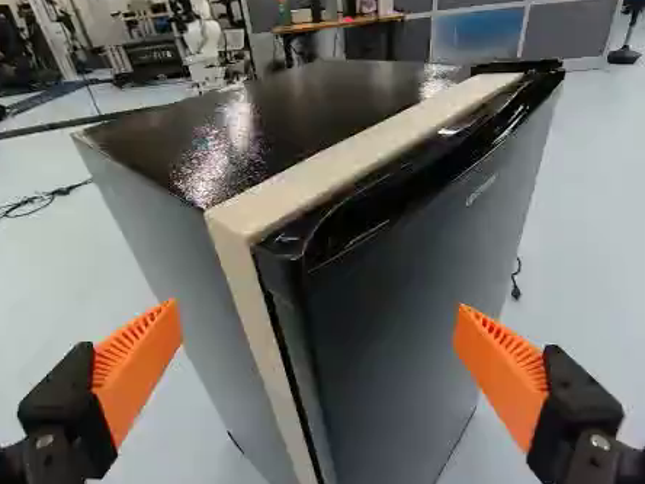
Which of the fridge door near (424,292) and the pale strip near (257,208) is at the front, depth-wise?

The pale strip.

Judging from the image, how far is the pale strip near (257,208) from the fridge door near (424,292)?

About 18.4 cm.

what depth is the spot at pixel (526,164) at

About 43.0 cm.

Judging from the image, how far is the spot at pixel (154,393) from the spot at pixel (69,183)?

About 213.2 cm.

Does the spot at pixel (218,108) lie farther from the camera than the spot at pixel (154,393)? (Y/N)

N.

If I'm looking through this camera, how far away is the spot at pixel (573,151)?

About 203.2 cm.

